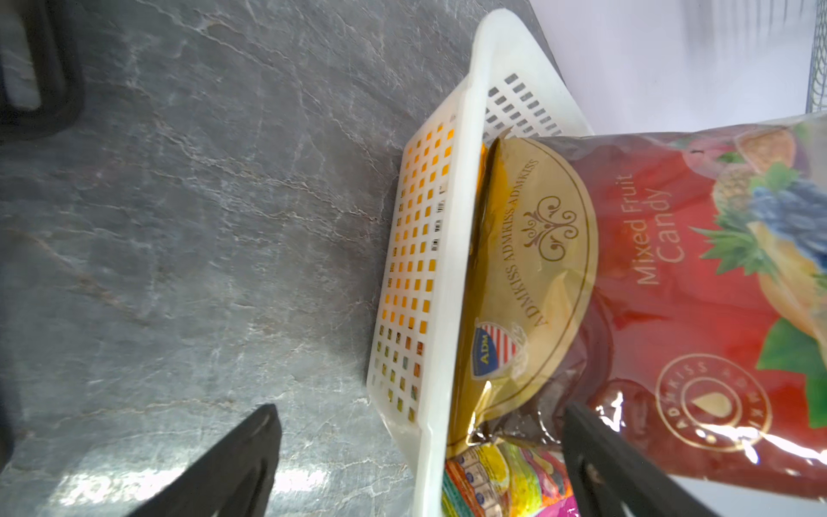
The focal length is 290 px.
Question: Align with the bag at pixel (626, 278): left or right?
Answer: Right

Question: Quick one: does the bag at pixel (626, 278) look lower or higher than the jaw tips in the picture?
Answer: Higher

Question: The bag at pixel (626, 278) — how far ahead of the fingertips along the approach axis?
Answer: Approximately 4.7 cm

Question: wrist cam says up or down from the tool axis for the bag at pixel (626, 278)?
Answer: Up

